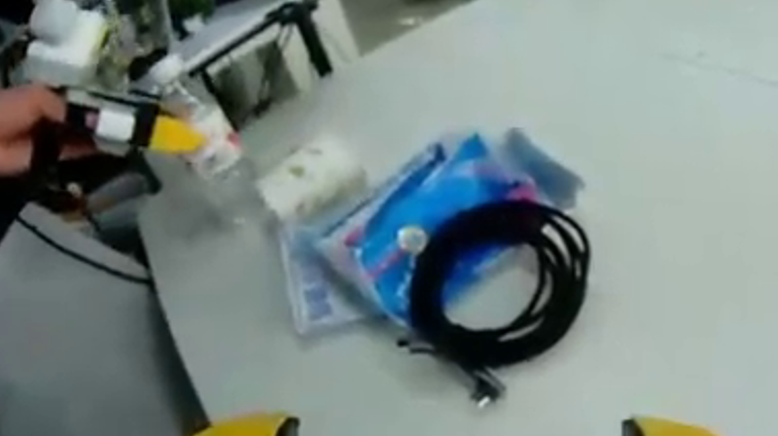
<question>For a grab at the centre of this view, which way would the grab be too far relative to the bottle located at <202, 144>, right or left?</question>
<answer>Right</answer>
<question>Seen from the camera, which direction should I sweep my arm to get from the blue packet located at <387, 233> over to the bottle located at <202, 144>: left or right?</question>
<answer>Left</answer>
